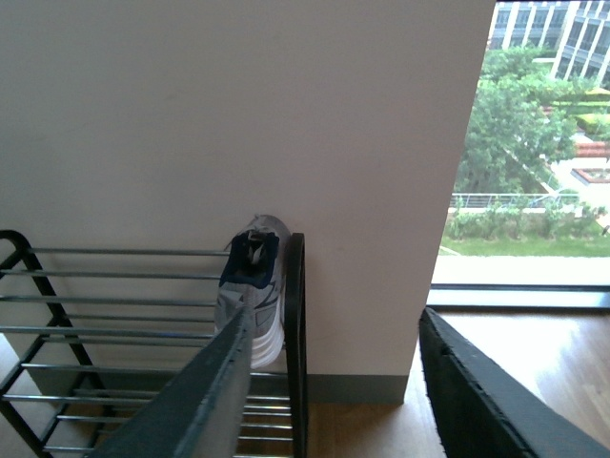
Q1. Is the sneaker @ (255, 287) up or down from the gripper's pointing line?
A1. down

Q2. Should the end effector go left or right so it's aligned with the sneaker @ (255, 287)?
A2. left

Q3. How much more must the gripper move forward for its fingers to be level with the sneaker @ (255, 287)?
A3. roughly 0.239m

